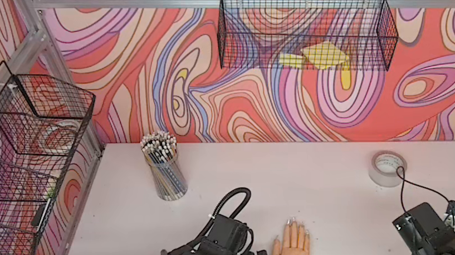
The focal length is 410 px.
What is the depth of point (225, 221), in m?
0.711
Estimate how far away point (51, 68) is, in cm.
101.9
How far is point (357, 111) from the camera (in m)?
1.190
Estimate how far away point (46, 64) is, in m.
1.009
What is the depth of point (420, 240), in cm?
63.0
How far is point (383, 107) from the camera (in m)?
1.178
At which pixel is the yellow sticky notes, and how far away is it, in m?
(326, 55), 0.931 m
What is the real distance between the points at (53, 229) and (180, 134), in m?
0.431
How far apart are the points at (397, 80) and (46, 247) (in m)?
1.008
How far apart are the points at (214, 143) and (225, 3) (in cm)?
45.8
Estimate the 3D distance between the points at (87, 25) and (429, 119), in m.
0.965
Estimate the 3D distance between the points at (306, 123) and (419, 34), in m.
0.387
